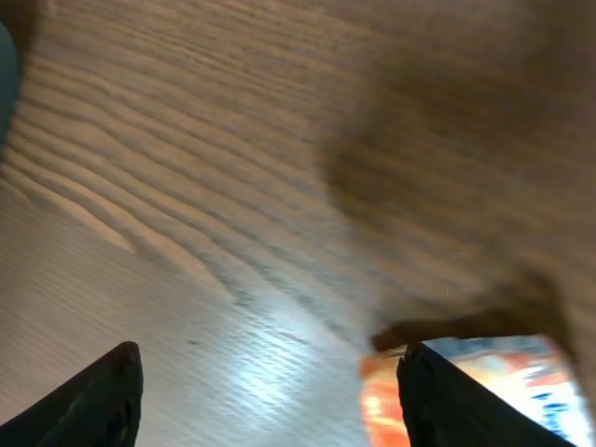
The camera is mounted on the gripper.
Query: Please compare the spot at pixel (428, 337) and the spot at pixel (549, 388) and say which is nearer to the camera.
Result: The spot at pixel (549, 388).
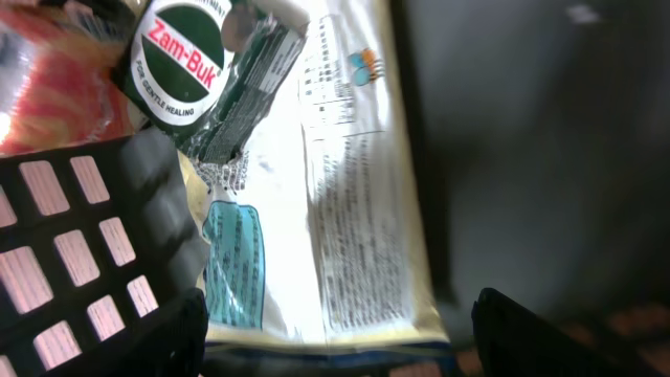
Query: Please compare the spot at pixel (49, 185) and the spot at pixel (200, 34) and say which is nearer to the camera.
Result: The spot at pixel (200, 34).
